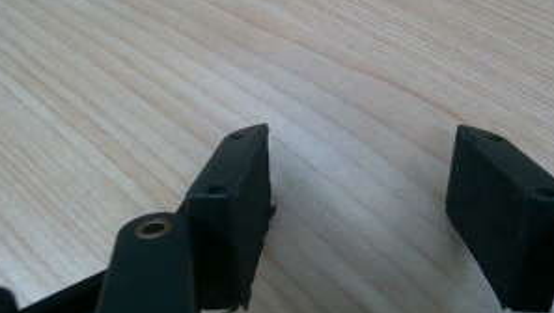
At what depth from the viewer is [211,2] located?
0.487 feet

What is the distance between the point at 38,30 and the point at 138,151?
0.219ft

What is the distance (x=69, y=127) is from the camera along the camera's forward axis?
0.129m

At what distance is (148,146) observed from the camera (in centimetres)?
12.3

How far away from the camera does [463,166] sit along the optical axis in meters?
0.082

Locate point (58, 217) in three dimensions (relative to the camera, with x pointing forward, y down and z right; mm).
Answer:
(115, 16, -58)

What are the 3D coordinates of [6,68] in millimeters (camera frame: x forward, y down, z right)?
(142, -29, -88)

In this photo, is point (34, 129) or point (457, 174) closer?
point (457, 174)

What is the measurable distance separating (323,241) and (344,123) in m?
0.036

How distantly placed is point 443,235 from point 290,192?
0.137 feet

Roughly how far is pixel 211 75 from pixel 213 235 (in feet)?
0.248

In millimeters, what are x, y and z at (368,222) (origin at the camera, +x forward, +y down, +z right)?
(105, 17, 24)

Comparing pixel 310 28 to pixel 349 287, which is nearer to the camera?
pixel 349 287

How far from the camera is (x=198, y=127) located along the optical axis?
0.124 metres

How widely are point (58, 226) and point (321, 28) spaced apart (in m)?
0.099

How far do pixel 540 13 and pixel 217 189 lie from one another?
13.3cm

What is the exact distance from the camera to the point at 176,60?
0.137 m

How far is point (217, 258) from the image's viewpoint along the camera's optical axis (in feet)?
0.232

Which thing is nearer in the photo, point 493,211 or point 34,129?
point 493,211

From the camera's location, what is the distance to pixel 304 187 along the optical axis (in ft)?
0.366

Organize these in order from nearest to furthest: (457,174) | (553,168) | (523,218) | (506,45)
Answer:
(523,218) → (457,174) → (553,168) → (506,45)

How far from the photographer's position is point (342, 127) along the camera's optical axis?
0.119 m

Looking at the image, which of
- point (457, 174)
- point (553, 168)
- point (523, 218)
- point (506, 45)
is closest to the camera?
point (523, 218)
